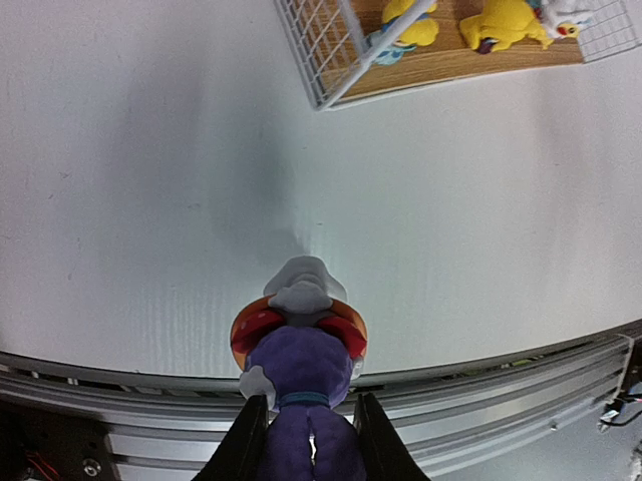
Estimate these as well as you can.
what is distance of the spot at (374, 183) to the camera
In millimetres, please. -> 214
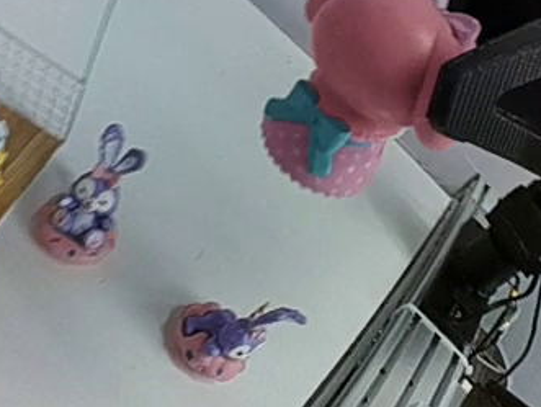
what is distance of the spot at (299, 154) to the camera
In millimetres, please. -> 158
